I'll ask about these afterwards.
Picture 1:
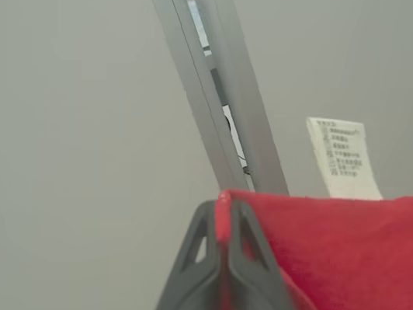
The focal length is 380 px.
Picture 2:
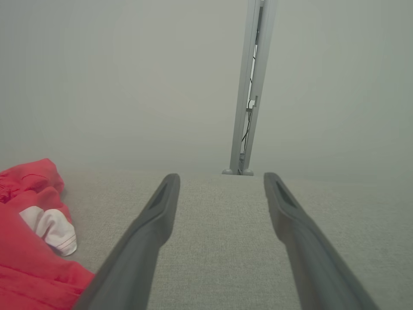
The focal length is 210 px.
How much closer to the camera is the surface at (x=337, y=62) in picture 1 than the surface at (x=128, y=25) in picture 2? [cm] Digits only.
17.5
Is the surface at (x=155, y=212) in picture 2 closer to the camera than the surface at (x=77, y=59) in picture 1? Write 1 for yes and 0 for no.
1
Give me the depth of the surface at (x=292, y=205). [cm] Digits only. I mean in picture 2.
7.8
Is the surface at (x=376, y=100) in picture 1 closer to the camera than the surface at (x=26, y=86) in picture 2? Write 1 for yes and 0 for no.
1
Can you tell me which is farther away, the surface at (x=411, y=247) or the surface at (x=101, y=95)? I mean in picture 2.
surface at (x=101, y=95)
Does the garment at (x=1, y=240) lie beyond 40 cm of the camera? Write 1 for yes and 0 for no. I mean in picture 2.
0
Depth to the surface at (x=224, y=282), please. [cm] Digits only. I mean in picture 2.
21.2
